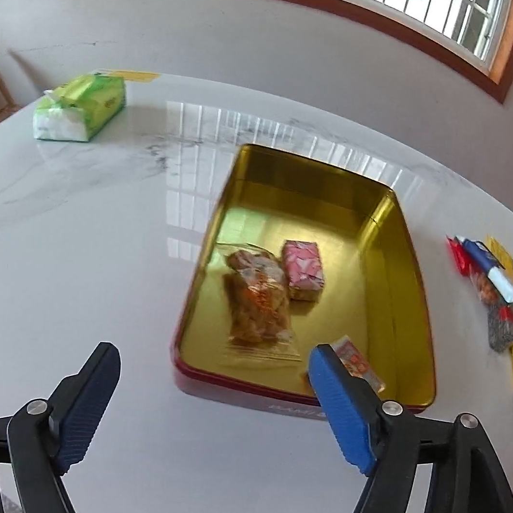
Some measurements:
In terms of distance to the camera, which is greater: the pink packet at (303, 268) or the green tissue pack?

green tissue pack

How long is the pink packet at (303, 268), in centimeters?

5.0

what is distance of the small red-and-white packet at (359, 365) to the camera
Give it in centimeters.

17.9

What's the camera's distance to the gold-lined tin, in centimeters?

22.8

